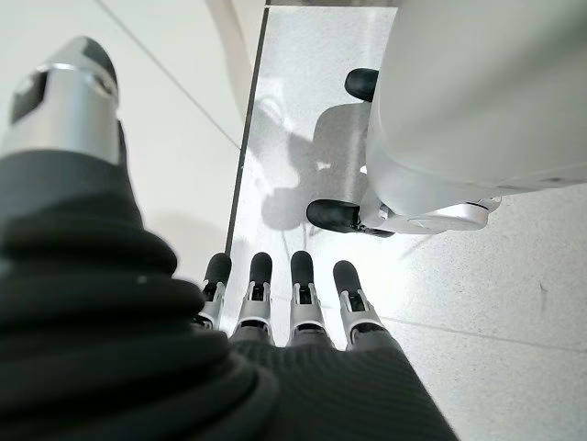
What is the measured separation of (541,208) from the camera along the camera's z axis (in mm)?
517

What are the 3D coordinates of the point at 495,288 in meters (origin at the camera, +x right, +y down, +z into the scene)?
(0.426, 0.125, 0.514)

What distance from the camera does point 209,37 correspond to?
0.363m

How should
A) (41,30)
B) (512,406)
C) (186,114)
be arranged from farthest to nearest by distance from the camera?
(512,406), (186,114), (41,30)

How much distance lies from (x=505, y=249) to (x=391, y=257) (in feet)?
0.695

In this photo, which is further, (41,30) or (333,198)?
(333,198)

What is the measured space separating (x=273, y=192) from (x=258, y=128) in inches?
5.72

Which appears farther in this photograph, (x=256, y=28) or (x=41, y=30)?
(x=256, y=28)

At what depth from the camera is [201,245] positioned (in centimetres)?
41.6

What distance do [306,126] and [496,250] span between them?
0.443 m

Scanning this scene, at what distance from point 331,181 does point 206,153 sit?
0.912 ft

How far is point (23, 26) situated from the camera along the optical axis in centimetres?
16.0

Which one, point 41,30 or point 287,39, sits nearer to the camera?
point 41,30

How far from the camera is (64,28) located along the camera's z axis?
0.184 metres

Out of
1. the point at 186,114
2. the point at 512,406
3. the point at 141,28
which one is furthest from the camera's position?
the point at 512,406

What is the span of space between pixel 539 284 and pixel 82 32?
2.479ft

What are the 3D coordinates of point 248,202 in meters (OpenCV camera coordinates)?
(-0.047, -0.041, 0.581)

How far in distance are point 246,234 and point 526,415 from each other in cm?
62.2

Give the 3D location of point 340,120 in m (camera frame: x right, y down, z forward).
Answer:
(0.149, -0.213, 0.578)

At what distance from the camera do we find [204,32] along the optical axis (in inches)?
13.80

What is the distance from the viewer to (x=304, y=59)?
1.964 ft

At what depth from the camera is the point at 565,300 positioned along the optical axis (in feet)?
1.619

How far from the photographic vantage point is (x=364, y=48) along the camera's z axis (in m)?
0.587
